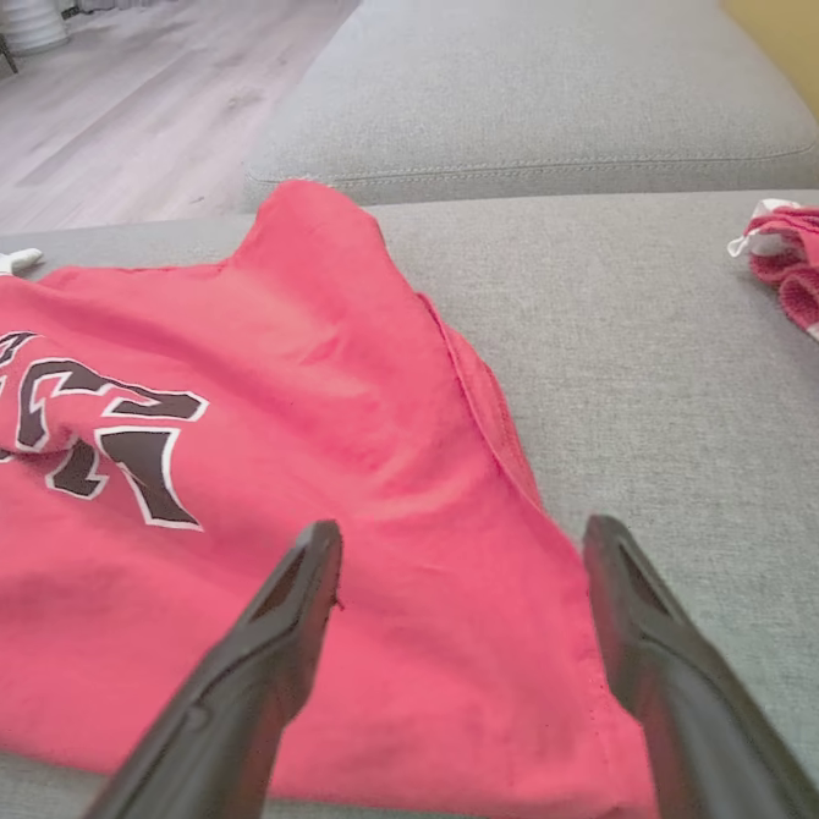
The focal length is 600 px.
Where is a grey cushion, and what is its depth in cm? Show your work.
Position in the image: (471, 99)
Edge pixels: (282, 104), (790, 89)
Apparent span = √((790 − 282)² + (104 − 89)²) = 508 px
Real span ≈ 49.9 cm
Depth = focal length × real span ÷ apparent span = 600 × 49.9 ÷ 508 = 58.9 cm
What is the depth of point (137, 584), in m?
0.187
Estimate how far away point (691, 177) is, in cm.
49.8
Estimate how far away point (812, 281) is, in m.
0.243
